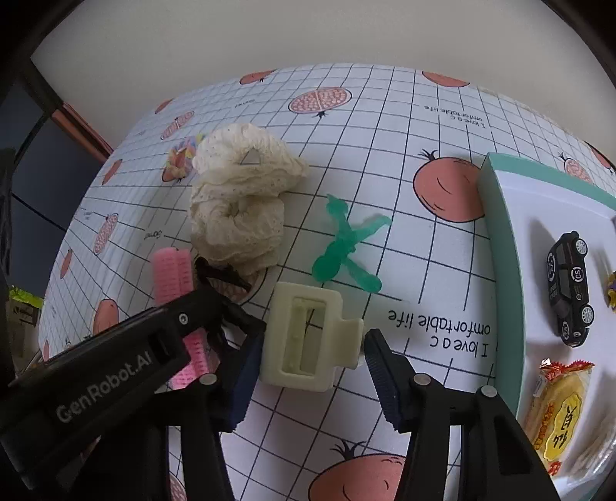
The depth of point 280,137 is 20.5 centimeters.
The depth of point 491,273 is 11.9 centimeters.
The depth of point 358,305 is 13.5 centimeters.
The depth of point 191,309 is 10.3 centimeters.
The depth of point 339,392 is 12.0 centimeters.
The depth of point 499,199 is 10.5 centimeters.
